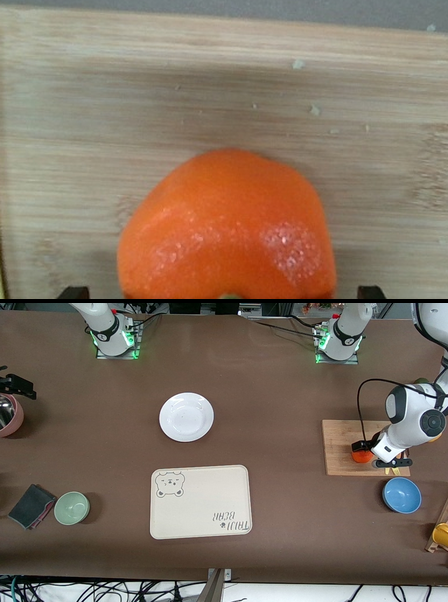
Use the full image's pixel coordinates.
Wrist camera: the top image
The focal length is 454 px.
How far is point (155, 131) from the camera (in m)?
0.177
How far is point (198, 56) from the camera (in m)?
0.171
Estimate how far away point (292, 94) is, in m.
0.175
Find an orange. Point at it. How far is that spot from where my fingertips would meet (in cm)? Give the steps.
Where the fingertips would meet: at (225, 296), depth: about 16.4 cm
Orange: at (227, 254), depth: about 13.0 cm
Ahead = object depth - fingertip depth = 13.0 - 16.4 = -3.4 cm
Right of the fingertips: about 0.3 cm
Down from the fingertips: about -2.5 cm
Distance = sqrt(ahead^2 + right^2 + down^2) = sqrt((-3.4)^2 + 0.3^2 + (-2.5)^2) = 4.2 cm
